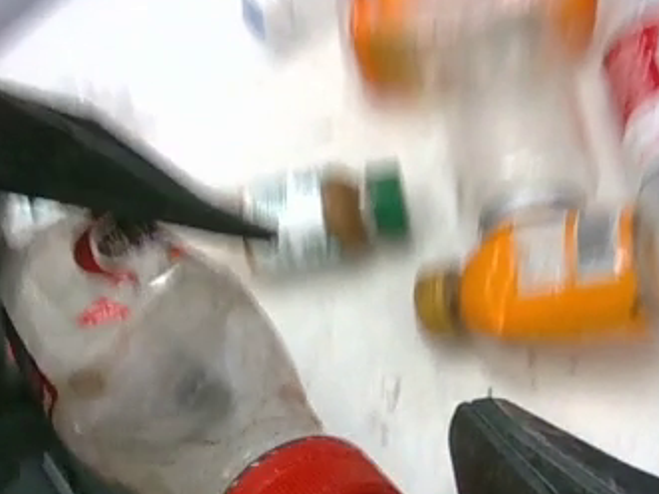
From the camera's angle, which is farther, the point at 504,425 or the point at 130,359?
the point at 130,359

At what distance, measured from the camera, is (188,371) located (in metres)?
0.197

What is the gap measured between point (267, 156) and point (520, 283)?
0.730 feet

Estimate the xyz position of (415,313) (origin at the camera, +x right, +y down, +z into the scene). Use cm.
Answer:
(4.4, 3.5, 46.3)

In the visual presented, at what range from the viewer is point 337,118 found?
589 millimetres

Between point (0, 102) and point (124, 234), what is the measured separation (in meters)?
0.049

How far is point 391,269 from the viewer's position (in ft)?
1.704

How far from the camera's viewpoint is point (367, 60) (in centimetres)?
53.8

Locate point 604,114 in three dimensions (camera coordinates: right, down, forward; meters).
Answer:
(0.159, -0.077, 0.537)

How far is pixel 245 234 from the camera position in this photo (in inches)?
10.26

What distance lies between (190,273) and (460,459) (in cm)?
9.4

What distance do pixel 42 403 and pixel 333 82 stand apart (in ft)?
1.386

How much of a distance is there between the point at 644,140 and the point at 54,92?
0.439m

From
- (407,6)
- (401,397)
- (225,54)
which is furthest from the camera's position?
(225,54)

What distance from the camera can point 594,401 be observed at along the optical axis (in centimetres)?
45.3

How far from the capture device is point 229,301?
0.702 ft

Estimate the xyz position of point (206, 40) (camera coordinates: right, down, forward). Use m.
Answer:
(-0.095, -0.156, 0.659)

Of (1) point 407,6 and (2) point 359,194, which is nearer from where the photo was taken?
(2) point 359,194

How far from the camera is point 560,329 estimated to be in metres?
0.419

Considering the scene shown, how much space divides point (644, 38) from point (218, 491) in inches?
15.62

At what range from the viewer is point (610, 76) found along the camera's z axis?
0.503 meters

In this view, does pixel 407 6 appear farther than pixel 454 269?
Yes

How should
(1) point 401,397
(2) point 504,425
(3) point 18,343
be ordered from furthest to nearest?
1. (1) point 401,397
2. (3) point 18,343
3. (2) point 504,425
